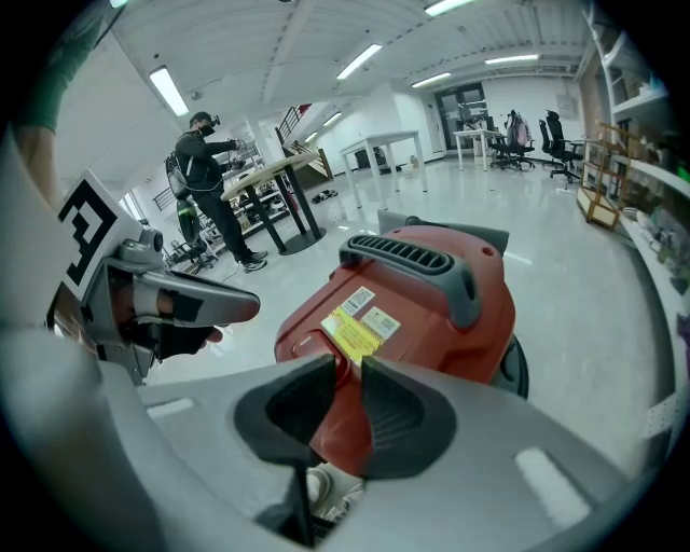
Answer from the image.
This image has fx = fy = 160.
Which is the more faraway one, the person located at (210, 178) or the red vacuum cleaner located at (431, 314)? person
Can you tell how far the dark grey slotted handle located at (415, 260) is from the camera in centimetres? 11.3
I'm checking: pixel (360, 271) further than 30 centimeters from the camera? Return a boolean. false
